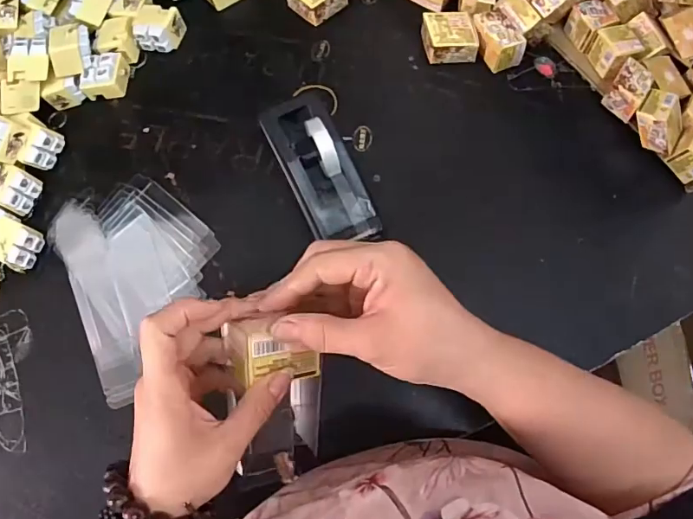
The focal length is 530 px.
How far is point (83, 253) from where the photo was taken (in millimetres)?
486

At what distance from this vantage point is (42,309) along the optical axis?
0.483 meters

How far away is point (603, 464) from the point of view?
0.951 ft

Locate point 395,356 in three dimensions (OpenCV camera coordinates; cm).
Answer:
(2.7, 5.2, 28.7)

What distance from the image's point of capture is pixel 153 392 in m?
0.269

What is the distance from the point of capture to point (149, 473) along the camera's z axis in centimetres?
26.9

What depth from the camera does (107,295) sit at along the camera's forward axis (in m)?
0.473

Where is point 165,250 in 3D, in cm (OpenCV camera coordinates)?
(-17.0, -1.2, 48.5)

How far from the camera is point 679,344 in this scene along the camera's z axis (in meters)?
0.788

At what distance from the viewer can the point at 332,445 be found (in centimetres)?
47.3

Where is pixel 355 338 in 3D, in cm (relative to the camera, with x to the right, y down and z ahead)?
(0.5, 4.2, 28.7)

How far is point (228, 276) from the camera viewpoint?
48.5 cm
